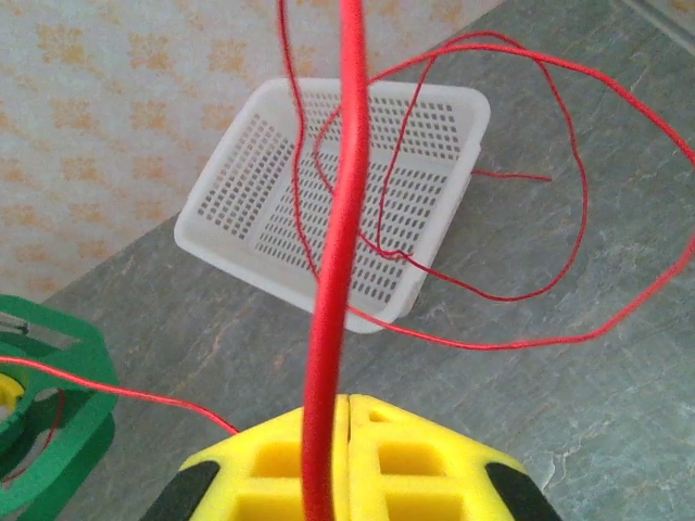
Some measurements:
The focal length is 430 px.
(1) Compute the depth of the reel at 54,414 in camera coordinates. (in centimetres) Number only.
Solution: 41.2
(2) Let me know the depth of the basket at 235,183. (in centimetres) Number only.
Solution: 59.1
(3) At what distance from the camera does the surface at 48,28 appear (centimetres)? Number only.
Solution: 47.8
(4) What is the depth value of the surface at 323,216 (centimetres)? Number only.
Solution: 57.6
(5) Which has the lower depth value, the surface at 641,25 or the surface at 513,435?
Solution: surface at 513,435
(6) The surface at 242,320 — depth (centimetres)? Number only.
Solution: 57.8
(7) Which is farther from the spot the photo was taken from, the surface at 109,297 or the surface at 386,257?
Solution: surface at 109,297
(8) What's the distance between the surface at 513,435 and the basket at 235,183 (centimetres)? Number only.
Solution: 45.7
